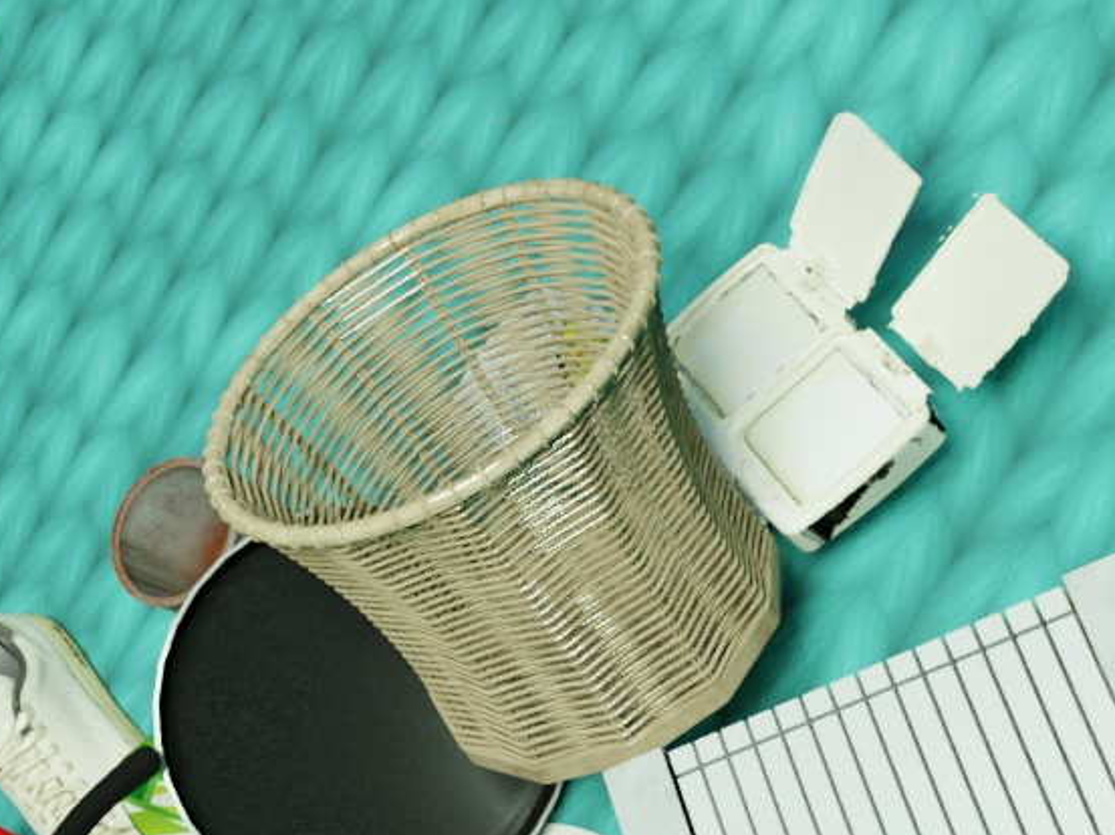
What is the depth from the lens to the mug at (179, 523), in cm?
110.7
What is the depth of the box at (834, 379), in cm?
91.2
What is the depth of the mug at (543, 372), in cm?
102.1
